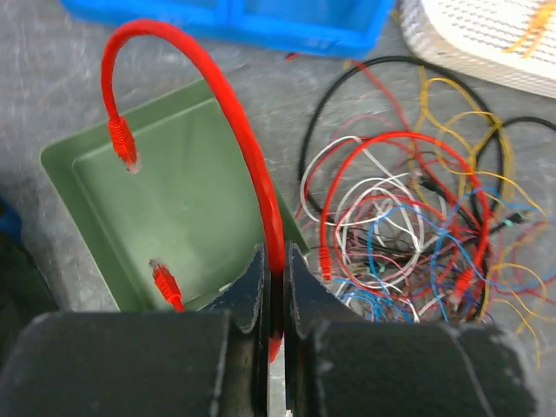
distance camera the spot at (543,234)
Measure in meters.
0.461
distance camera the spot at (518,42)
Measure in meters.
0.446
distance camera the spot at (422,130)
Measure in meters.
0.428
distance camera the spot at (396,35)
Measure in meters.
0.421
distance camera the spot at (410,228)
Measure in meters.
0.414
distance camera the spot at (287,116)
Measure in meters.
0.397
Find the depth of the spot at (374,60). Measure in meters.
0.412
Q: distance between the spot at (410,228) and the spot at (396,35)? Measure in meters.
0.241
